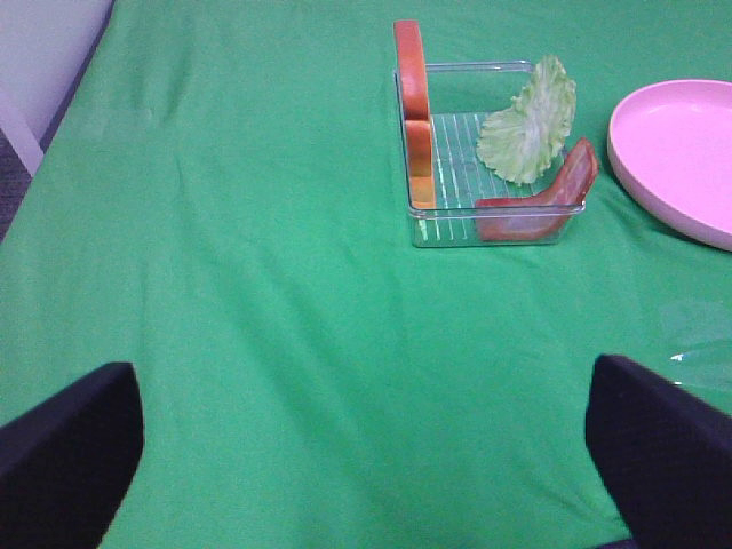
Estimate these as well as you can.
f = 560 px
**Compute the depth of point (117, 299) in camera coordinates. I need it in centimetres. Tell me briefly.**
Approximately 43.0 centimetres.

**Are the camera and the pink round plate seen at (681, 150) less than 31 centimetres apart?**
no

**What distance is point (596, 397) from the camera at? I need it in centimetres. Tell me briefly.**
11.8 centimetres.

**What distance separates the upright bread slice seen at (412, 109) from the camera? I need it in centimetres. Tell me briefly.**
41.3 centimetres, roughly.

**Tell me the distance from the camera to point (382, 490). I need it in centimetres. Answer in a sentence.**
It's about 34.2 centimetres away.

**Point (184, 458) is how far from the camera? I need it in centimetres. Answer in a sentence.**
It's about 35.5 centimetres away.

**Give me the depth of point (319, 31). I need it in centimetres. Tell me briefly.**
Roughly 66.4 centimetres.

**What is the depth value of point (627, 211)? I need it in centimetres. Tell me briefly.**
Roughly 48.3 centimetres.

